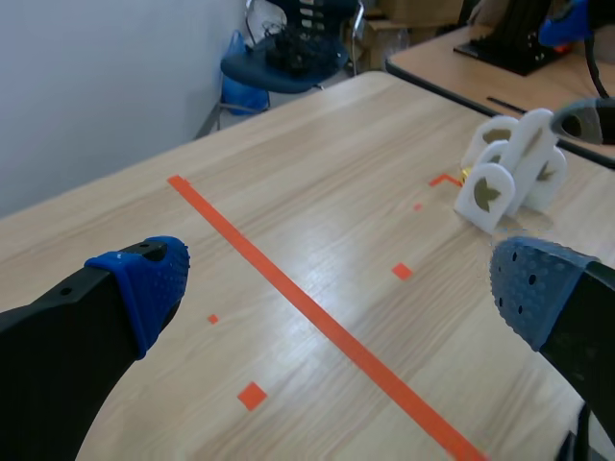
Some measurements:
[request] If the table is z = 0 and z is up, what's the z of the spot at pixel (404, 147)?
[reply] 0.0 centimetres
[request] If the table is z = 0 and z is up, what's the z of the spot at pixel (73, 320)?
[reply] 27.7 centimetres
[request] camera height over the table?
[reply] 34.2 centimetres
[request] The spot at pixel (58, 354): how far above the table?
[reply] 27.5 centimetres
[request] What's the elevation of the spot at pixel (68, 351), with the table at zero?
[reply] 27.3 centimetres
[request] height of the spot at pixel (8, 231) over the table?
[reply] 0.0 centimetres
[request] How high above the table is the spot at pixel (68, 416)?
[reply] 26.5 centimetres
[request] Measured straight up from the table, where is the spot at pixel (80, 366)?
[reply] 26.8 centimetres
